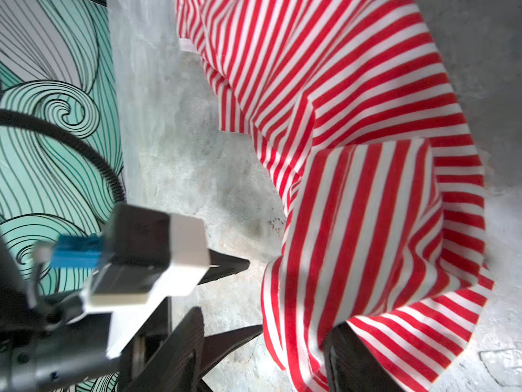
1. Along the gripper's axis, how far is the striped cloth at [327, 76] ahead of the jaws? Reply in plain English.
The gripper's remaining advance to be level with the striped cloth at [327, 76] is 86 millimetres.
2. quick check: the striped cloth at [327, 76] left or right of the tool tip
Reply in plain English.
Compared with the jaws, the striped cloth at [327, 76] is off to the right.
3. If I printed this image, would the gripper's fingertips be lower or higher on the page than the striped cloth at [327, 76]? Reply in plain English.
In the image, the gripper's fingertips appear lower than the striped cloth at [327, 76].
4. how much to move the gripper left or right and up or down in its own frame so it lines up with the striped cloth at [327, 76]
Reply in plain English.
The sideways and vertical offset from the gripper's axis to the striped cloth at [327, 76] is 42 millimetres to the right and 86 millimetres up.
